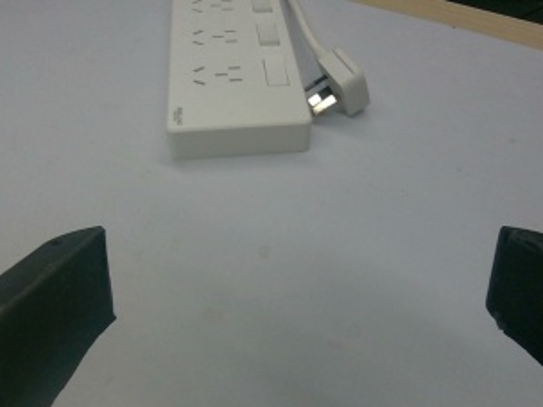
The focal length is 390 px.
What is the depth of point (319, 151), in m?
0.249
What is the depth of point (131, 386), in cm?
16.6
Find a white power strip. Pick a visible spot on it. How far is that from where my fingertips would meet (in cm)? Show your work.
Where the fingertips would meet: at (291, 237), depth ~ 11.2 cm
White power strip: at (239, 113), depth ~ 23.2 cm
Forward = object depth - fingertip depth = 23.2 - 11.2 = 12.0 cm
Right of the fingertips ~ -2.2 cm
Down from the fingertips ~ -6.6 cm
Straight-line distance = sqrt(forward**2 + right**2 + down**2) = sqrt(12.0**2 + (-2.2)**2 + (-6.6)**2) = 13.9 cm
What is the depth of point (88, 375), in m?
0.168
